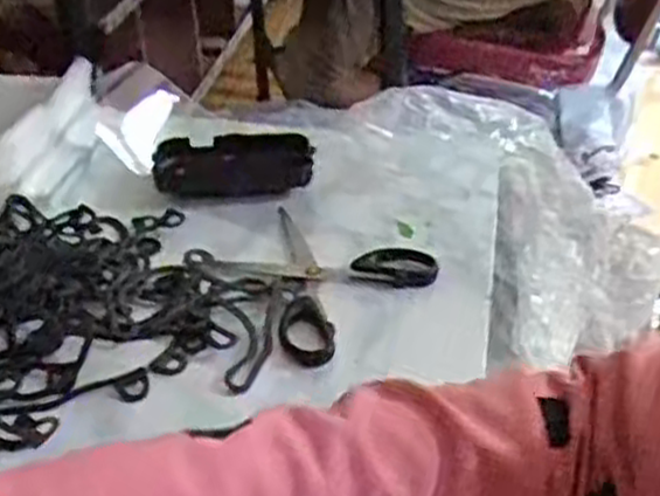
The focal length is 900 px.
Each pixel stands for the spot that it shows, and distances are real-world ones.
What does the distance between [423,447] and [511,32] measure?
134.3 cm

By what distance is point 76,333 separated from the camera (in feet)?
1.64

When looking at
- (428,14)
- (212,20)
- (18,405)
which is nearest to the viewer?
(18,405)

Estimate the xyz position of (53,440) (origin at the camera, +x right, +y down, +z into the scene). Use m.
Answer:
(-0.136, 0.095, 0.445)

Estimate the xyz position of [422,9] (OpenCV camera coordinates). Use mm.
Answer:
(155, -400, 1508)

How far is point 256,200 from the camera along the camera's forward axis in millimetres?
623

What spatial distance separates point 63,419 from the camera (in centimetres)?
45.6

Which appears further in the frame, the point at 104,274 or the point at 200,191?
the point at 200,191

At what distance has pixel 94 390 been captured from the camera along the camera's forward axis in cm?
47.5

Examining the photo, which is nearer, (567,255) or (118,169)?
(118,169)

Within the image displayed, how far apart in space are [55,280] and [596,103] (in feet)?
4.21

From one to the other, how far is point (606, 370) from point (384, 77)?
4.564 feet

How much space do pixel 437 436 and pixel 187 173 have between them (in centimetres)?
39.5

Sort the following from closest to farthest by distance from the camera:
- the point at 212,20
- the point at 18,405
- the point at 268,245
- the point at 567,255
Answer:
the point at 18,405, the point at 268,245, the point at 567,255, the point at 212,20

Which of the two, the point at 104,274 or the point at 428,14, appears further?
the point at 428,14

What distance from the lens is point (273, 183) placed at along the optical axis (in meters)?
0.63

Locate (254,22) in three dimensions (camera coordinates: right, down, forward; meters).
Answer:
(-0.188, -0.557, 2.225)

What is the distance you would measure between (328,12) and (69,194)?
0.99 m

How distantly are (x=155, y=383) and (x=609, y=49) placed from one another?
160.4cm

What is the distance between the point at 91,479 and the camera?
0.25 meters

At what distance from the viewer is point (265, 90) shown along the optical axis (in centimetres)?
235.4

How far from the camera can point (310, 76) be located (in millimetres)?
1794

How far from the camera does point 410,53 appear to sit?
153.2 cm
